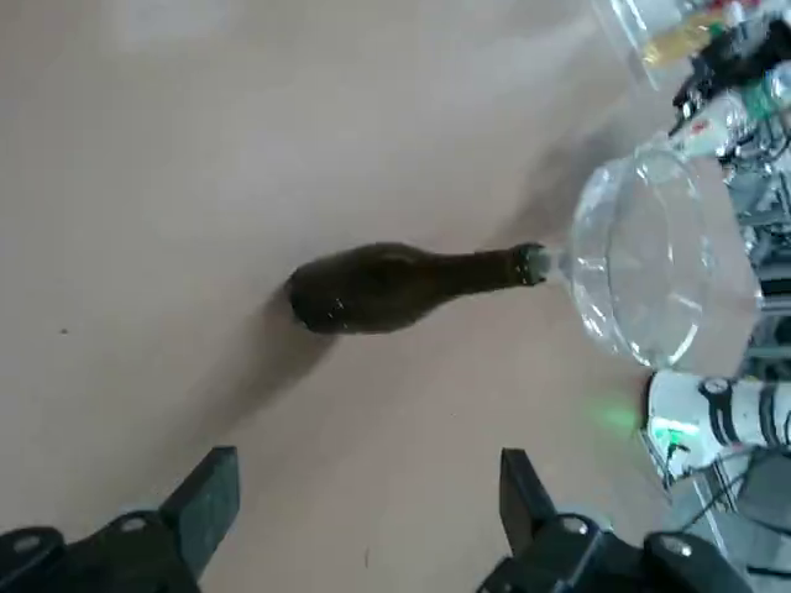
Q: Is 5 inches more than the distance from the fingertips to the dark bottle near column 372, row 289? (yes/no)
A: no
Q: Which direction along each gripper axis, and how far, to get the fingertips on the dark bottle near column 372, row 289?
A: 0.7 inches to the left, 1.2 inches up and 10.2 inches forward
